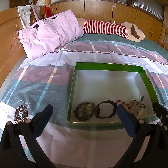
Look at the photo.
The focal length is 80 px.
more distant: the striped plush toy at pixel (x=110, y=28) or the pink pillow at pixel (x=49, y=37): The striped plush toy
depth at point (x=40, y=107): 0.25 m
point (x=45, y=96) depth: 0.28 m
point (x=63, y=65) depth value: 0.38 m
